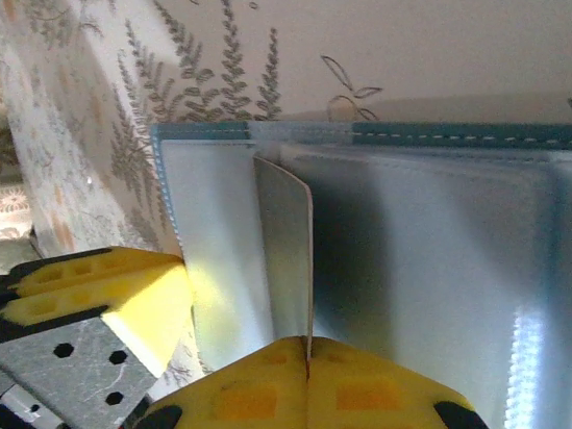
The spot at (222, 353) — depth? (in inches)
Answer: About 6.7 inches
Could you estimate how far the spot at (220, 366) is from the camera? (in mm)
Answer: About 177 millimeters
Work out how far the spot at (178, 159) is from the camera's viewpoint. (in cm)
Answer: About 15.6 centimeters
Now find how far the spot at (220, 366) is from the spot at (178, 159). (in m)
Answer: About 0.089 meters
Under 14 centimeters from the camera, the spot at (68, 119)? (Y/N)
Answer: N
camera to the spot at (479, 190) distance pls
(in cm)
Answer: About 6.9 centimeters
